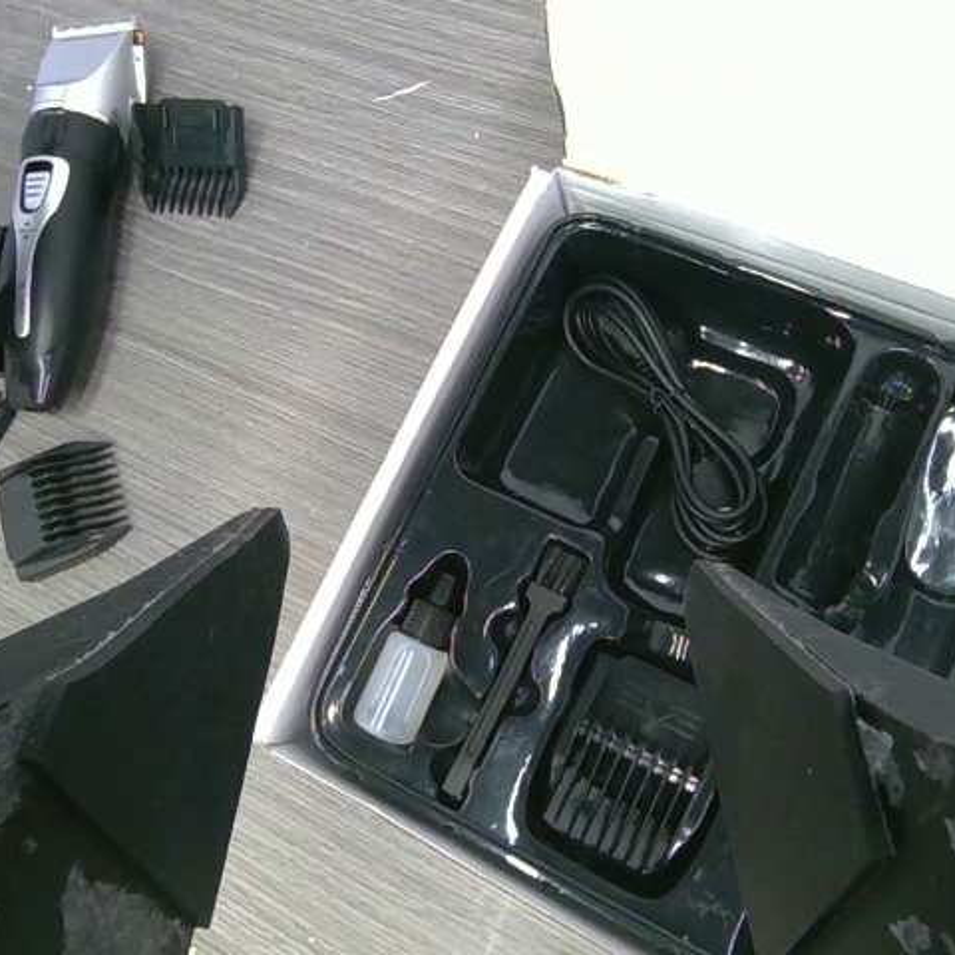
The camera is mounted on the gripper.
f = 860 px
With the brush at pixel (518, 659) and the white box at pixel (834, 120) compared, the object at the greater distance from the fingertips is the white box.
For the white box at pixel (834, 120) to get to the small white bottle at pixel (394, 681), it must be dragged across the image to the left.
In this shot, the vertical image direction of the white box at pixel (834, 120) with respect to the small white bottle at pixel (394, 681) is up.
